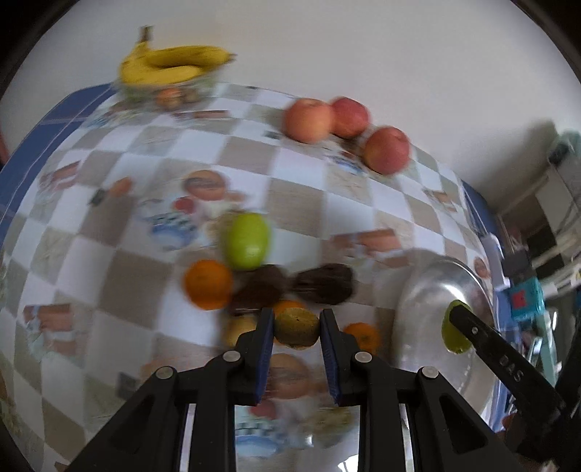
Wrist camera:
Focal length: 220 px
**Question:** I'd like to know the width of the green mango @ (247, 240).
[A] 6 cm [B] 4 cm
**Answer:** B

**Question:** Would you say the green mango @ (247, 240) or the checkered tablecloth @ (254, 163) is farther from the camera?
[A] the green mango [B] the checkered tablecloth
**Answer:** B

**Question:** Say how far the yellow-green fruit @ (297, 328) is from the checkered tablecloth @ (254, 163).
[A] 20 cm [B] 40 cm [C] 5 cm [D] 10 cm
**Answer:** A

